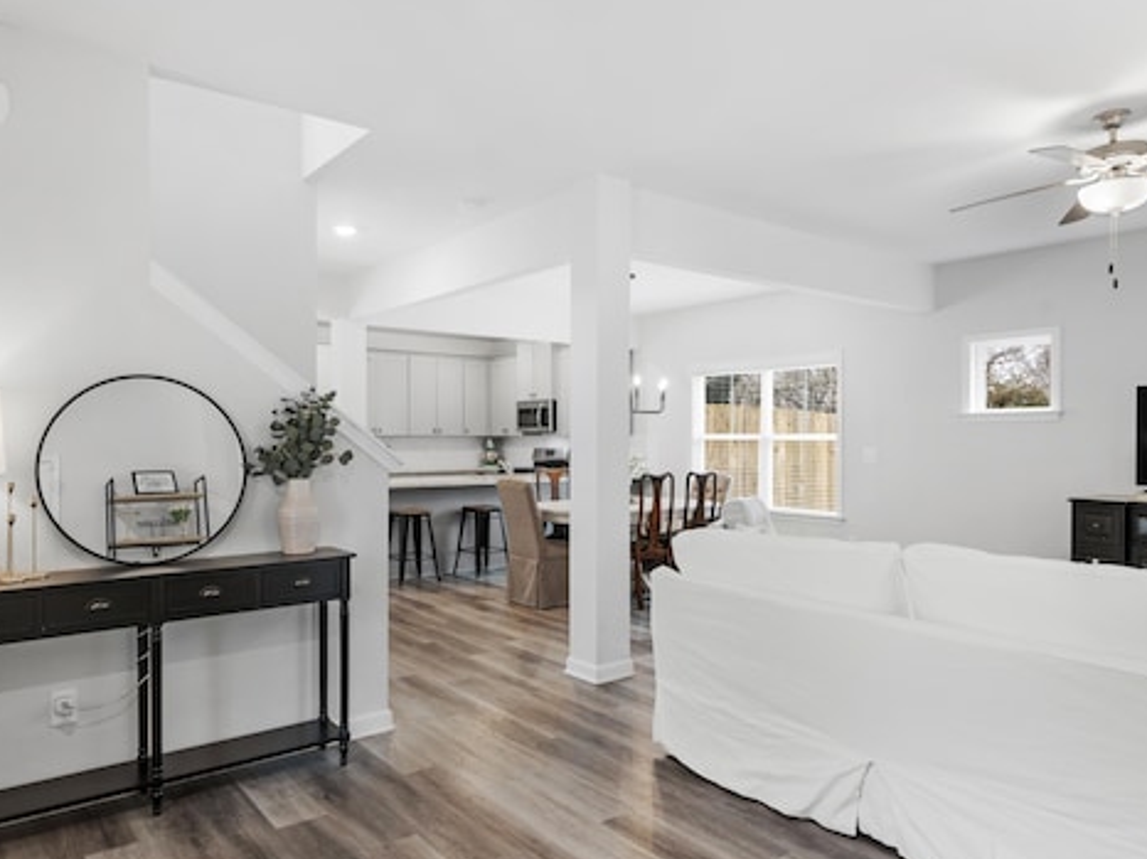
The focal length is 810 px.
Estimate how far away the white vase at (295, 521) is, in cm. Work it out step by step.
Edges: (294, 478), (299, 555)
True span ~ 29.9 cm
Span in the image = sqrt((299 - 294)**2 + (555 - 478)**2) = 77 px
Depth = focal length * true span / span in the image = 810 * 29.9 / 77 = 314.5 cm
